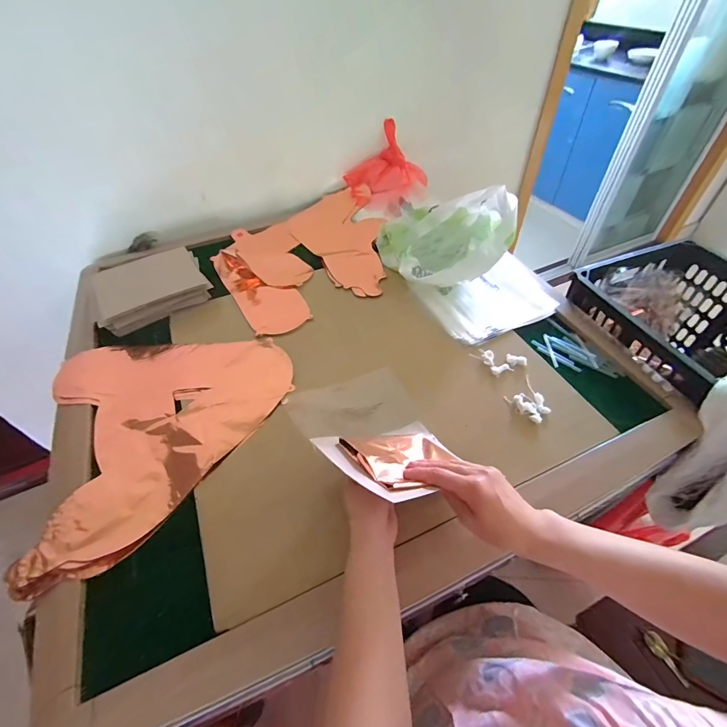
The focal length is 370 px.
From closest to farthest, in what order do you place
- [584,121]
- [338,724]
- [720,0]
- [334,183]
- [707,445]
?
[338,724], [707,445], [334,183], [720,0], [584,121]

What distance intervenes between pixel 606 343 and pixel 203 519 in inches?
28.29

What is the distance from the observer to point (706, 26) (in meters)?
1.631

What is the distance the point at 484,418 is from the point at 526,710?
342 mm

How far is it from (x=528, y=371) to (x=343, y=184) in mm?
790

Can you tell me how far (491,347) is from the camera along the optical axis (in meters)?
0.670

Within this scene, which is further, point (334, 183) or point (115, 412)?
point (334, 183)

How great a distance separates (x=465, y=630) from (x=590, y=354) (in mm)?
488

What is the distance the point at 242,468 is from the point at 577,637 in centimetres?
51.4

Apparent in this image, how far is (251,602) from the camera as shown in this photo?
43.7 centimetres

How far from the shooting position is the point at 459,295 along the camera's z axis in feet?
2.496

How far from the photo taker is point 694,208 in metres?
2.133

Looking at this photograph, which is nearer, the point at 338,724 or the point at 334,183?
the point at 338,724

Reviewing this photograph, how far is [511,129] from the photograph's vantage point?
1.256 m

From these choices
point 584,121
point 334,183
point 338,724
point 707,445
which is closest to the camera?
point 338,724

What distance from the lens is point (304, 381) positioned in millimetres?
627

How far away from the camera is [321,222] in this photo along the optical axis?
0.982m

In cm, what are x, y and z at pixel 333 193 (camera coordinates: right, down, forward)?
(-8.7, -49.2, 107.1)

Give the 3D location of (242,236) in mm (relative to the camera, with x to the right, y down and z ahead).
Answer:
(-306, -320, 936)

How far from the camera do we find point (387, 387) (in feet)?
2.078

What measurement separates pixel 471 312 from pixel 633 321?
0.892ft

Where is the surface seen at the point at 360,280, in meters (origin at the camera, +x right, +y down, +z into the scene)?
(-0.006, -0.179, 0.799)

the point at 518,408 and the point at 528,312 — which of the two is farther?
the point at 528,312
